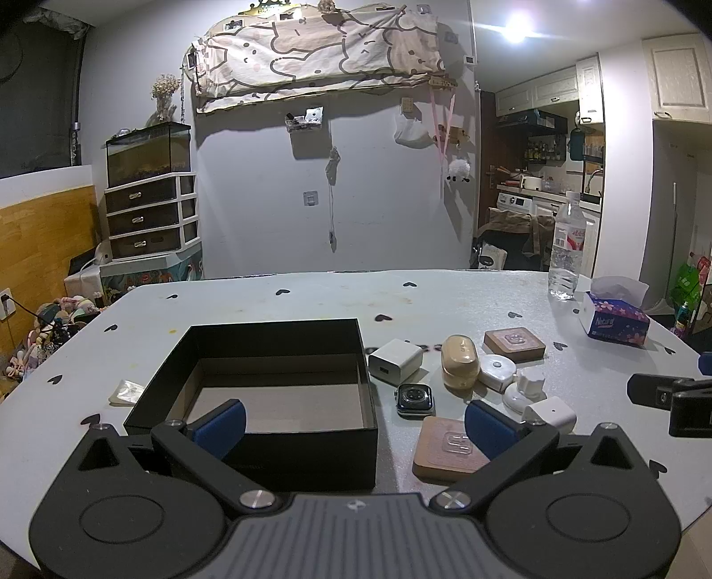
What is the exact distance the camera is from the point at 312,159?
1.147 metres

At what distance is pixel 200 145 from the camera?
1.080 meters

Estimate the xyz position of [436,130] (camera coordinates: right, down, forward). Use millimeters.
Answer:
(310, -744, 1093)

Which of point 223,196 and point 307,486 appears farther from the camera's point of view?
point 223,196

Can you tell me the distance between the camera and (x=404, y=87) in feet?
3.276

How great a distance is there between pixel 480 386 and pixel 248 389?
26.3 cm

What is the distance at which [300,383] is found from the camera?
0.368 metres

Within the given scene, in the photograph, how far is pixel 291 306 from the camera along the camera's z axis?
1.909 ft

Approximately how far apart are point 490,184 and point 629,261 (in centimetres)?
200.5

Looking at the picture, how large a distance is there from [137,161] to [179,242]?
37.3cm

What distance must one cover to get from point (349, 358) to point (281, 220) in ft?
3.326

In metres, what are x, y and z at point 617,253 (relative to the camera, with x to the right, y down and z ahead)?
(1.543, -0.423, 1.476)

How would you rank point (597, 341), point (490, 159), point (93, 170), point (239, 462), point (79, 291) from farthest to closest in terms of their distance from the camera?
1. point (490, 159)
2. point (93, 170)
3. point (79, 291)
4. point (597, 341)
5. point (239, 462)

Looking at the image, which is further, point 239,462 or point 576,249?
point 576,249

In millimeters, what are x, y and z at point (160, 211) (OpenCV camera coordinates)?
(-691, -400, 981)

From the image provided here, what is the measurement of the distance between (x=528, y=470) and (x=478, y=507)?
0.023 meters

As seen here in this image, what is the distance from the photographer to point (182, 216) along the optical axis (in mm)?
1040

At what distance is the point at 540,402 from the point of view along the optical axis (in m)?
0.287

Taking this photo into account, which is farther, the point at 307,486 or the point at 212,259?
the point at 212,259

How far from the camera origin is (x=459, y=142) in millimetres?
1111

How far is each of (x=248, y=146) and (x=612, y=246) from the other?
79.06 inches

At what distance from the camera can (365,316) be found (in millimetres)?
541

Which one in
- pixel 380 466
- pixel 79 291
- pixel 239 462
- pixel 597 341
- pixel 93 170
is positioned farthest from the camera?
pixel 93 170
